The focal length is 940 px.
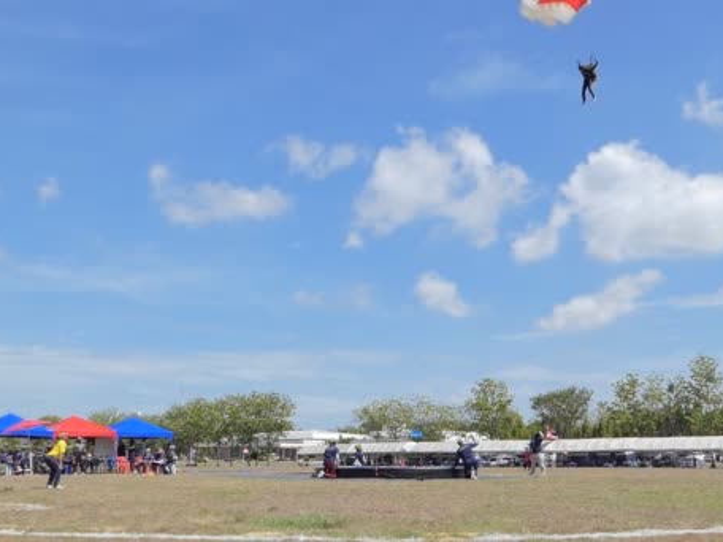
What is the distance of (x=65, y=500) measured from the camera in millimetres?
22075

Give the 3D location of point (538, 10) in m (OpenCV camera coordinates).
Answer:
(3.18, -4.69, 16.77)

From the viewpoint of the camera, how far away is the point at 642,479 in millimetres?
34000

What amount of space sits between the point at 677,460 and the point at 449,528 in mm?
61201

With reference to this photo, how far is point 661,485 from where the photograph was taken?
27.7 meters

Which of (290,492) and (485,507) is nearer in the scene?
(485,507)

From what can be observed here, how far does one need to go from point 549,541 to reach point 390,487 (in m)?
15.7

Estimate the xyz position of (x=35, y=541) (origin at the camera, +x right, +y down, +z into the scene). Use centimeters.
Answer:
(-427, 355, 1253)

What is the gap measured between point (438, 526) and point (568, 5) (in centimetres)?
937

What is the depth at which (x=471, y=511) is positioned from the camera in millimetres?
17428

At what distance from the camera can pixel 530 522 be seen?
14868 millimetres

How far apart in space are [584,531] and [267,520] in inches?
208

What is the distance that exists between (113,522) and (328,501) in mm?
6243

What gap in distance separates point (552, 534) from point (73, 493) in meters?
16.4

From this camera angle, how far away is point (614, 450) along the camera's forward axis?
74.8m

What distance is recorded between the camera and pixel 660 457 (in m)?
74.9

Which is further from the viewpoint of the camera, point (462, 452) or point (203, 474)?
point (203, 474)

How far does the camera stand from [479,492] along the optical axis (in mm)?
24780

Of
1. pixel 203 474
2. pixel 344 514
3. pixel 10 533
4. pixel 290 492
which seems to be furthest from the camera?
pixel 203 474

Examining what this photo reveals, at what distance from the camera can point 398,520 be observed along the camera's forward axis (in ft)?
50.5

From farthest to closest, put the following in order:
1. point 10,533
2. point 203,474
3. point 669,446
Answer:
point 669,446 > point 203,474 > point 10,533

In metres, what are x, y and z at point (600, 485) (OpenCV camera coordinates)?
(7.24, 6.52, 28.22)

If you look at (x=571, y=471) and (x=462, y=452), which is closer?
(x=462, y=452)
